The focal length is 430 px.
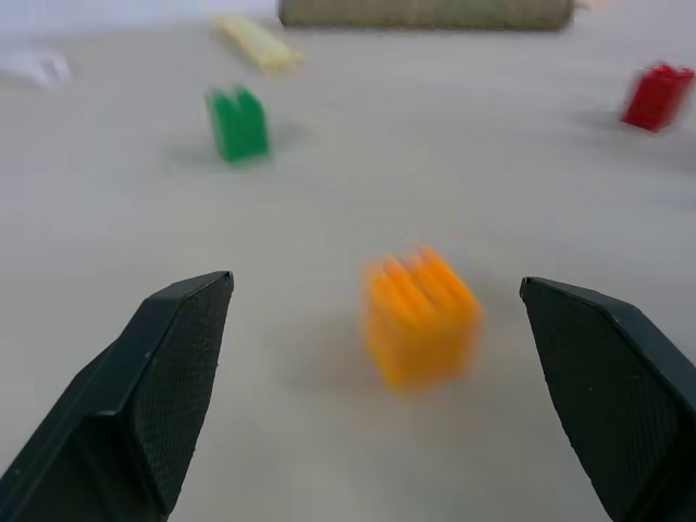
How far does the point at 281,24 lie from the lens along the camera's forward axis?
23.47 inches

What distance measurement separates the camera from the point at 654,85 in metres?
0.341

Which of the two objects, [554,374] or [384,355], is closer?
[554,374]

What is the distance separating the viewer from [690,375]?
0.061m

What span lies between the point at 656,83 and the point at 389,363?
0.344 metres

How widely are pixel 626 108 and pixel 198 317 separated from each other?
1.369 ft

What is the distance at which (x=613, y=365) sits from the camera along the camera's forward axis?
0.069 metres

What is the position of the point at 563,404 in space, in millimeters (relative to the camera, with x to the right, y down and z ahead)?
(41, 27, 81)

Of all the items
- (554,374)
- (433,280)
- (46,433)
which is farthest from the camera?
(433,280)

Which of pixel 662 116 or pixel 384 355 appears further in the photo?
pixel 662 116

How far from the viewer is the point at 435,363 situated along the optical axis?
0.530 ft

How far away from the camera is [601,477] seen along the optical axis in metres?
0.070

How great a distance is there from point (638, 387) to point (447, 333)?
0.090m

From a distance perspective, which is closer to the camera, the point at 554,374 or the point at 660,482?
the point at 660,482

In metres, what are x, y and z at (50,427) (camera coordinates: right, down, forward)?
(-0.039, 0.022, 0.055)

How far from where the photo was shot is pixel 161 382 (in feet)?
0.210

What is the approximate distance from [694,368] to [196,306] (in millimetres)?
81

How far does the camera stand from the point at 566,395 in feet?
0.266

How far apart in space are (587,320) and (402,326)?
8.0cm

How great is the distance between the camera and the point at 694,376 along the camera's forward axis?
61mm

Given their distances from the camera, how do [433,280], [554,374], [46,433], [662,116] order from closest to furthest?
[46,433], [554,374], [433,280], [662,116]

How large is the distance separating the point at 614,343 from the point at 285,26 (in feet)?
2.059

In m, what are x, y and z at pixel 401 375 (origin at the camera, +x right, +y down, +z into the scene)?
(0.020, 0.043, 0.162)
